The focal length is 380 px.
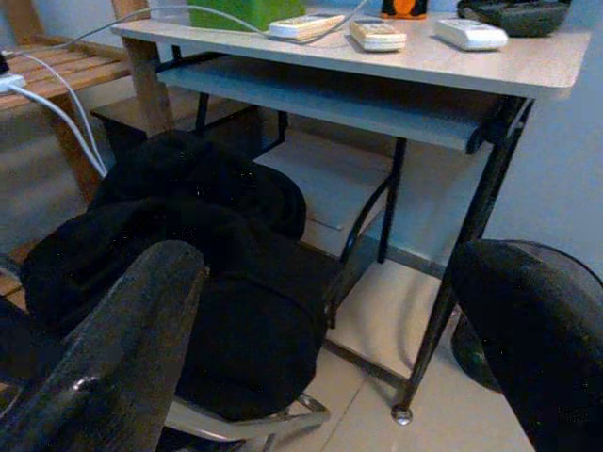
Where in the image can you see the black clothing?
[188,227]

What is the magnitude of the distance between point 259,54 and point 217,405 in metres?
0.406

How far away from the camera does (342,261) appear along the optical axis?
808 millimetres

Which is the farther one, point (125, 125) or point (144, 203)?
point (125, 125)

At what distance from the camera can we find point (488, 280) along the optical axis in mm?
83

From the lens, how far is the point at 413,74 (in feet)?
1.315

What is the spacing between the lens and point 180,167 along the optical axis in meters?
0.480

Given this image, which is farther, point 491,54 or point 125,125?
point 125,125

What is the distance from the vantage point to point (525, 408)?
0.074 meters

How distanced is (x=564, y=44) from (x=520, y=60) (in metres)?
0.120

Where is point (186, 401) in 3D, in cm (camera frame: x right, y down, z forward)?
(-9.9, 15.3, 32.5)

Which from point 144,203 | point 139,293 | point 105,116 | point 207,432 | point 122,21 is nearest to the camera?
point 139,293

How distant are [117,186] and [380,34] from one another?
0.378m

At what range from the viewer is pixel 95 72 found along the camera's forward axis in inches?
27.21

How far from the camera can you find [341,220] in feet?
2.596

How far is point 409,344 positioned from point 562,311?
0.910 meters

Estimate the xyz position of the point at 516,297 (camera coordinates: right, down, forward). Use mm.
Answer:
(42, 15, 75)

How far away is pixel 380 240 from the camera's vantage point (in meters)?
1.092
